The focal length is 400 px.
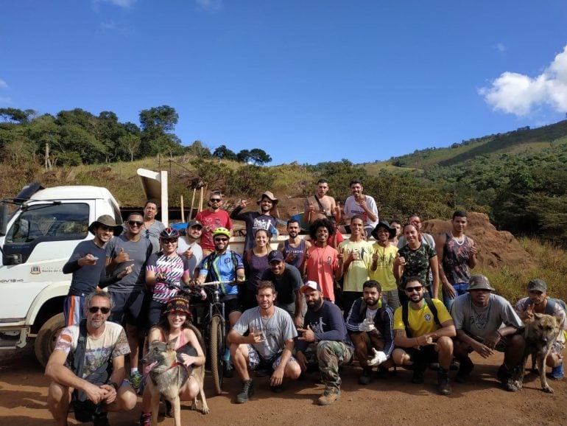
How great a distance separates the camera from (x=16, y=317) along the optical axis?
4797mm

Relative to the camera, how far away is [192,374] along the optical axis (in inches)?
142

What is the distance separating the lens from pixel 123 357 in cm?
350

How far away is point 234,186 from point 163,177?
509 inches

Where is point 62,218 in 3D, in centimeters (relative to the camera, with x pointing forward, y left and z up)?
(519, 287, -7)

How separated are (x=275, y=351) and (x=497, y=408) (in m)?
2.20

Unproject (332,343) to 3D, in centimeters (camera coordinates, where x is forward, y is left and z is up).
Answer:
(416, -51, -135)

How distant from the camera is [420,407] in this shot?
387 centimetres

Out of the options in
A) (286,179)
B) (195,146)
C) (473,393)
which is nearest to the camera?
(473,393)

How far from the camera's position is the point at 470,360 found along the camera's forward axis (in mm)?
4750

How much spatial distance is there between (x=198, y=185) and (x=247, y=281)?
1404 cm

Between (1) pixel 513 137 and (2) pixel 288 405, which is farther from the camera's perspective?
(1) pixel 513 137

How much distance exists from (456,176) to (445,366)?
38896mm

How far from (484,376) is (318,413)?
2181 millimetres

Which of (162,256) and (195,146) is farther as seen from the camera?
(195,146)

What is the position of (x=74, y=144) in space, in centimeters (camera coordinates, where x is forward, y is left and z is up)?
(3275, 1708, 563)

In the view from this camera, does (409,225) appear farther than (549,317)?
Yes

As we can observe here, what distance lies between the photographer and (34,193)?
17.3ft

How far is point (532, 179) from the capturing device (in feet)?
57.1

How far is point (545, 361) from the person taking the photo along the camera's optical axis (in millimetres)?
4234

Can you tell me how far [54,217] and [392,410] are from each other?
4.59 metres

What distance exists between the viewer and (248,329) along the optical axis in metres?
4.23

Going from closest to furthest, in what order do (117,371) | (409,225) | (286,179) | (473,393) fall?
(117,371) < (473,393) < (409,225) < (286,179)
